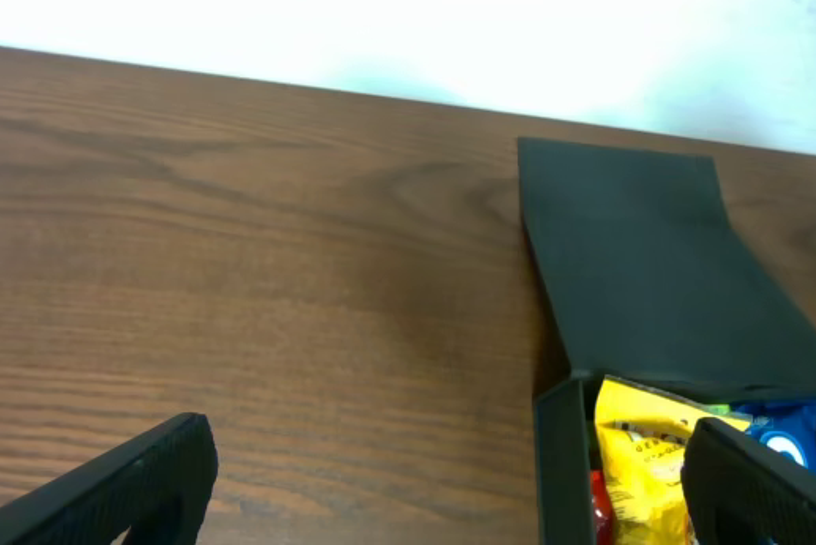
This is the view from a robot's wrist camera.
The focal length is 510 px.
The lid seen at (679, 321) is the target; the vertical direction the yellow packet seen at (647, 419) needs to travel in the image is up.
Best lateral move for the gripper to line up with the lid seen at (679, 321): right.
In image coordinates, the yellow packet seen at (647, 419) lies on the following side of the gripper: right.
